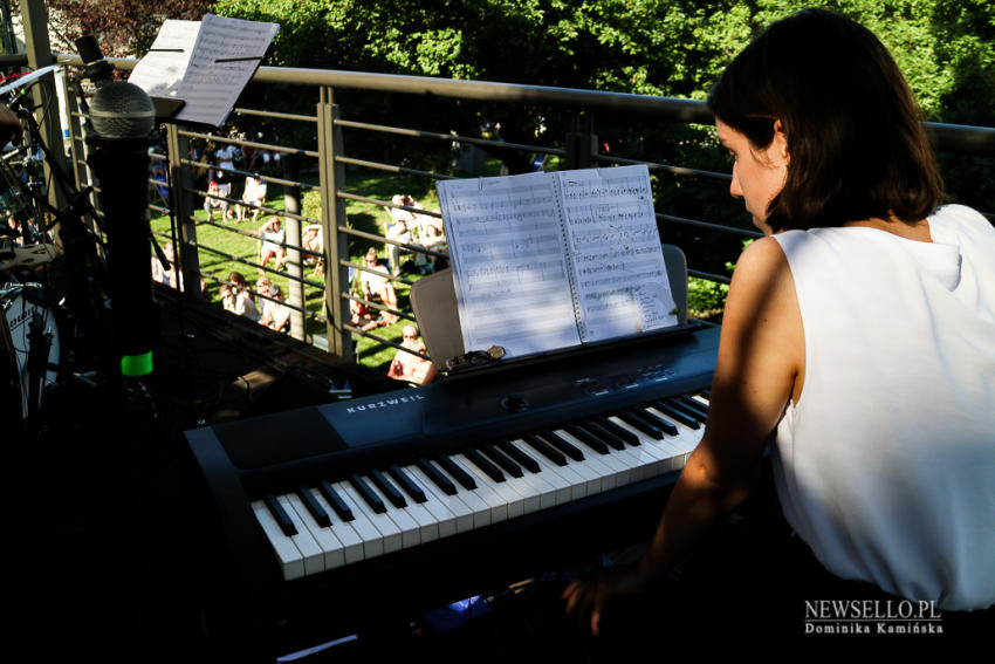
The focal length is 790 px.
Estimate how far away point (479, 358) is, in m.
1.62
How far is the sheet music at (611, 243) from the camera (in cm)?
177.0
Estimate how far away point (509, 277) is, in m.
1.65
